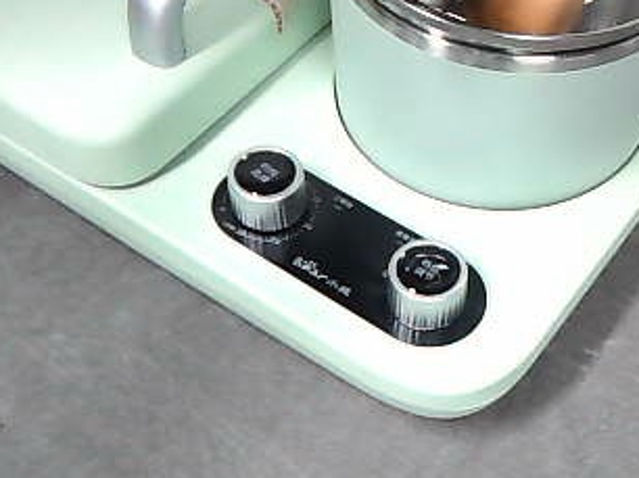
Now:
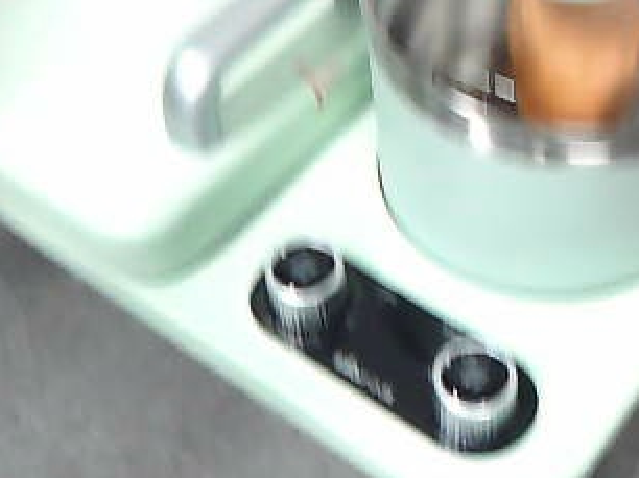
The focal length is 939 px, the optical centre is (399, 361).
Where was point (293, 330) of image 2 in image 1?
[254, 230]
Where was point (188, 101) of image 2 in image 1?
[153, 12]
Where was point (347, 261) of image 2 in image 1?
[307, 169]
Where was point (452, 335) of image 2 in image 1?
[407, 237]
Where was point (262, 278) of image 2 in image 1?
[223, 182]
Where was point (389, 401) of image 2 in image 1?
[347, 296]
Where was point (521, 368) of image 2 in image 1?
[471, 266]
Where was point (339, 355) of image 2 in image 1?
[299, 254]
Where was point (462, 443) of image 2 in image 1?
[416, 332]
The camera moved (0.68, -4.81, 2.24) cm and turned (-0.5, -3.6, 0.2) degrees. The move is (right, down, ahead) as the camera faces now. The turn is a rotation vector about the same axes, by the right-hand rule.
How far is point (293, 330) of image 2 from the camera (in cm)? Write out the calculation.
Same point in image 1: (254, 230)
Lens distortion: small
Corrected for the turn = (254, 230) rotated by (0.5, 3.6, -0.2) degrees = (313, 223)
Disparity in y = 223 - 330 = -107 px
Pixels from centre = 223 - 361 = -138 px
Depth = (focal length × move down - pixels from centre × move ahead) / disparity = (939 × (-4.81) - (-138) × 2.24) / (-107) = (-4516.59 - (-309.12)) / (-107) = -4207.47 / (-107) = 39.3 cm
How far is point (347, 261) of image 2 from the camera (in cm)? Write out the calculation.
Same point in image 1: (307, 169)
Lens distortion: small
Corrected for the turn = (307, 169) rotated by (0.5, 3.6, -0.2) degrees = (365, 161)
Disparity in y = 161 - 261 = -100 px
Pixels from centre = 161 - 361 = -200 px
Depth = (focal length × move down - pixels from centre × move ahead) / disparity = (939 × (-4.81) - (-200) × 2.24) / (-100) = (-4516.59 - (-448)) / (-100) = -4068.59 / (-100) = 40.7 cm
